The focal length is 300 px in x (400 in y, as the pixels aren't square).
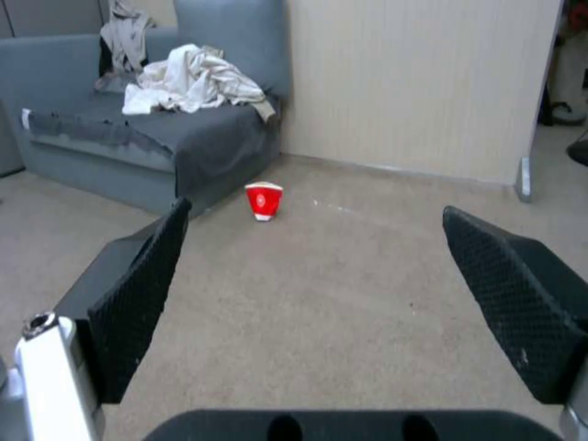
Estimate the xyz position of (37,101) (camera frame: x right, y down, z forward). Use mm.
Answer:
(-1420, -507, 1640)

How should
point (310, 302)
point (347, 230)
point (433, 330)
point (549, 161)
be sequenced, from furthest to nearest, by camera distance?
point (549, 161) > point (347, 230) > point (310, 302) > point (433, 330)

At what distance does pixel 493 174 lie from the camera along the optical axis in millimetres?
1285

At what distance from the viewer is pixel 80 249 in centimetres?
111.1

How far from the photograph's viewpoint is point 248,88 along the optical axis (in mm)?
1402

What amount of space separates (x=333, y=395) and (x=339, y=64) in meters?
1.180

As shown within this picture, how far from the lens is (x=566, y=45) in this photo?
66.09 inches

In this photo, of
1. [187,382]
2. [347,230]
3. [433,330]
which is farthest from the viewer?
[347,230]

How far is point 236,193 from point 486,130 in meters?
1.097

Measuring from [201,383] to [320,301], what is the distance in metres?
0.338

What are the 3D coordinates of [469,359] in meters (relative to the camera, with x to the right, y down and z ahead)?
(0.383, 0.223, 0.649)

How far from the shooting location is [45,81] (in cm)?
165.7

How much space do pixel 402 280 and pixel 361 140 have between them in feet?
2.527

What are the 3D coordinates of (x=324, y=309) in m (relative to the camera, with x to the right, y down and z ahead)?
(0.080, 0.173, 0.803)

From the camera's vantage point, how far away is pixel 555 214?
109.4cm

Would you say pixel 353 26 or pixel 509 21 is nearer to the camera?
pixel 509 21

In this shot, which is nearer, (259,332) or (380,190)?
(259,332)

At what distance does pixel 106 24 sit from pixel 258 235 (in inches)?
62.73

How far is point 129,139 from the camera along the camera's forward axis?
1.151 meters

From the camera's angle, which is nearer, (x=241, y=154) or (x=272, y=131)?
(x=241, y=154)

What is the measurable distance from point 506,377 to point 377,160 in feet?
3.302

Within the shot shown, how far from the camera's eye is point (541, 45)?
1087mm

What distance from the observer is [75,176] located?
59.64 inches
